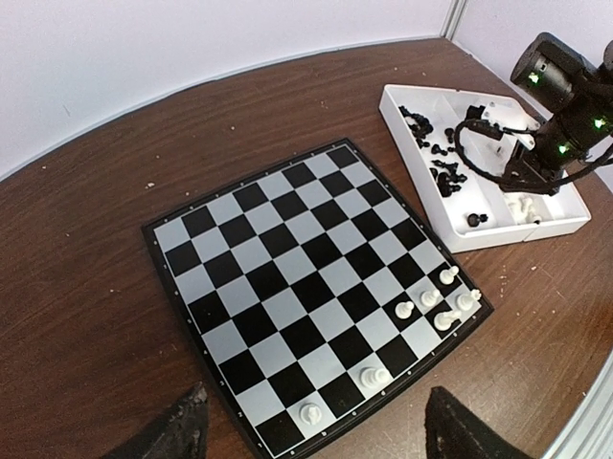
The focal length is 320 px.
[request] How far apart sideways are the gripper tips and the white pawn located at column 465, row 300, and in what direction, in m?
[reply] 0.150 meters right
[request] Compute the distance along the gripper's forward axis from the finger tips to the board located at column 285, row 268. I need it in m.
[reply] 0.210 meters
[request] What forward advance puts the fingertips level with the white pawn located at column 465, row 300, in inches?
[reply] 7.4 inches
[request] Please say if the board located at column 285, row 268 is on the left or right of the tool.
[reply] left
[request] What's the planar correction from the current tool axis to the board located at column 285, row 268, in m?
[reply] 0.032 meters left, 0.068 meters down
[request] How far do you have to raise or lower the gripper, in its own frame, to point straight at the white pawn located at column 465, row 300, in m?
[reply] 0.096 meters down
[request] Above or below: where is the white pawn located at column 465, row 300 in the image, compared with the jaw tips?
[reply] above
